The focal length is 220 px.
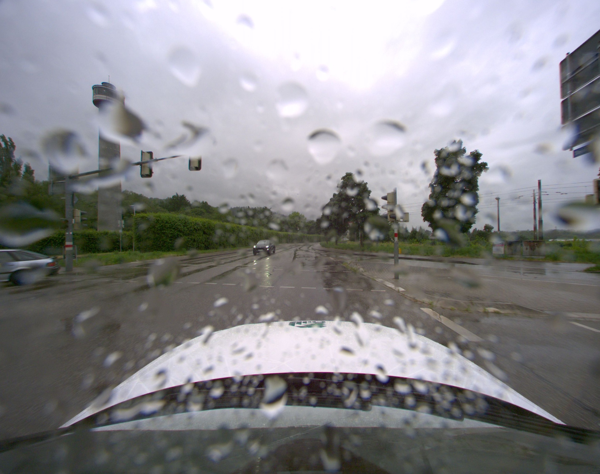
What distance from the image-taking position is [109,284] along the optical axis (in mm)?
7812

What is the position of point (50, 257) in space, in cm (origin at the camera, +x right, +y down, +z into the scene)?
(-1018, 88, 902)

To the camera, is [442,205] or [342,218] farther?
[342,218]

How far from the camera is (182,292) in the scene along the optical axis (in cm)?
652

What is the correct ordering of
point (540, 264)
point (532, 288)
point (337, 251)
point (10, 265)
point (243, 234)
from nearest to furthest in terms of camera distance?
point (532, 288)
point (10, 265)
point (540, 264)
point (337, 251)
point (243, 234)

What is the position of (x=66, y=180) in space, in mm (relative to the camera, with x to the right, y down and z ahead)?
(-13110, -3012, 12400)

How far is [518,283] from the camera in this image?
750 centimetres

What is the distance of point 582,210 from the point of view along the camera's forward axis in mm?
5381

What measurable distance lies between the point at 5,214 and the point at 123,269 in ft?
277

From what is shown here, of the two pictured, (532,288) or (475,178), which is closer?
(532,288)

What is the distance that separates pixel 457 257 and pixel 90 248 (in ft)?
116

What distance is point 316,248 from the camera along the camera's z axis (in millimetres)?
34021

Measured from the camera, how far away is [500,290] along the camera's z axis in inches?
255

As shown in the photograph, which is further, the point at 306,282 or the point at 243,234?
the point at 243,234

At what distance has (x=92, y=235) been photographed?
80.0 feet

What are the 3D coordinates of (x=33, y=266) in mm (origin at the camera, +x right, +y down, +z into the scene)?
(-10340, 1166, 8569)

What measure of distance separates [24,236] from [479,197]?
4062 centimetres

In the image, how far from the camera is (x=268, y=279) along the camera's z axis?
27.7 feet

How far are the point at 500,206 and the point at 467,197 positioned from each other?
2.18m

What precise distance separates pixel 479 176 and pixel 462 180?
1.75m

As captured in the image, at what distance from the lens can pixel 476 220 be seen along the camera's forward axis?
18.3m

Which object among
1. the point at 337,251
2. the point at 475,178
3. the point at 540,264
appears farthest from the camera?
the point at 337,251

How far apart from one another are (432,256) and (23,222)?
101999 mm
